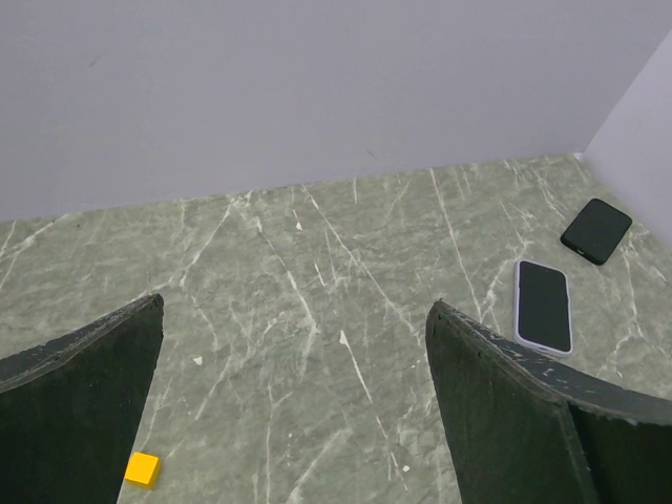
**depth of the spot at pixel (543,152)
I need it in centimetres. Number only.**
90.9

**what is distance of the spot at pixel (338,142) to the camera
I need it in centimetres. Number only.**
70.8

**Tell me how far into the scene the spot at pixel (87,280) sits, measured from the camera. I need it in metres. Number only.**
0.559

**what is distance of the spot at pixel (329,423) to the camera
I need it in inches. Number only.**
19.7

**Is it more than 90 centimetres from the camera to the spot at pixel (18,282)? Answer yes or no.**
no

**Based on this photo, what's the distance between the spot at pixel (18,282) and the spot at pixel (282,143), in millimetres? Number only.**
397

